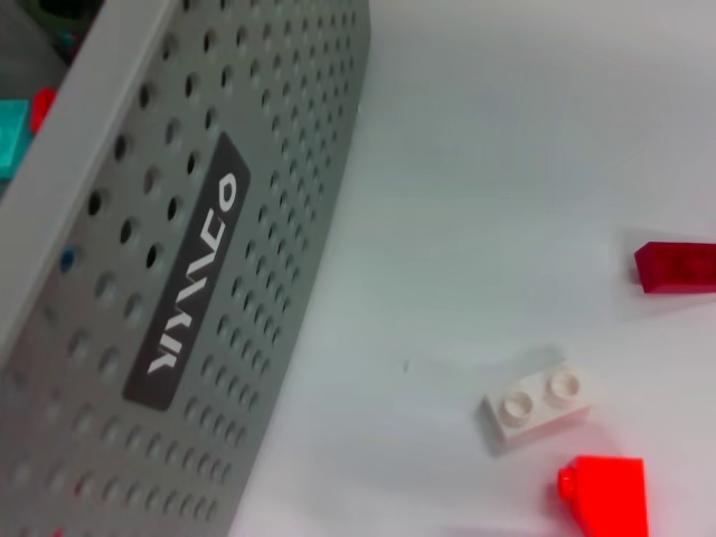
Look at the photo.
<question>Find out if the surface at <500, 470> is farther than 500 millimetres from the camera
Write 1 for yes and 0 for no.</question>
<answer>0</answer>
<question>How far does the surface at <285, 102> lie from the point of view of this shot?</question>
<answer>177 millimetres.</answer>
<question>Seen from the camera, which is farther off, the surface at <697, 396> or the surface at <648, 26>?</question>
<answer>The surface at <648, 26>.</answer>
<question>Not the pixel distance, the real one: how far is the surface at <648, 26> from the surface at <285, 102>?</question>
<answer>176 millimetres.</answer>
